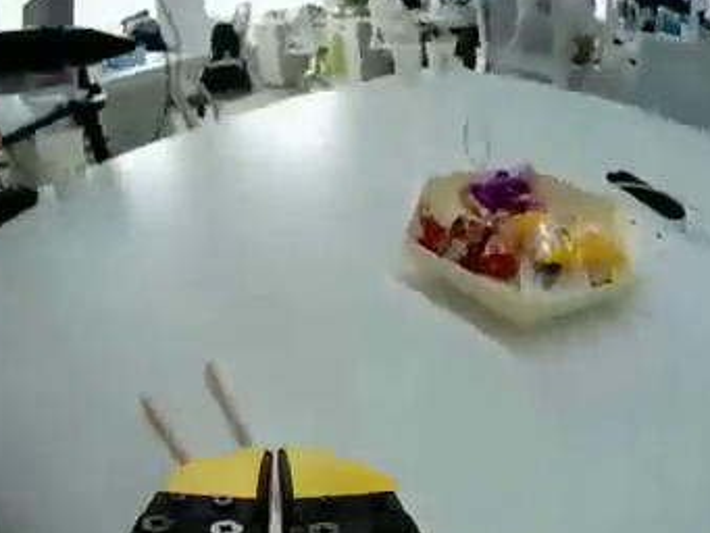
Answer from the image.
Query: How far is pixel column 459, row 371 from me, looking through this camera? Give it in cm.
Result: about 26.5 centimetres
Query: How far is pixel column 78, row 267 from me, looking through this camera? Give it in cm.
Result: about 37.2 centimetres
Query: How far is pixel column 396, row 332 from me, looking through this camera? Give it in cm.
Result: about 29.6 centimetres
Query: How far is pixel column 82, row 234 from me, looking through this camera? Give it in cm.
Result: about 43.2 centimetres
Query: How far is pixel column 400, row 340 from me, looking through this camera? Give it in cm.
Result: about 29.0 centimetres
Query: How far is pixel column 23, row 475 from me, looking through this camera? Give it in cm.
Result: about 18.7 centimetres
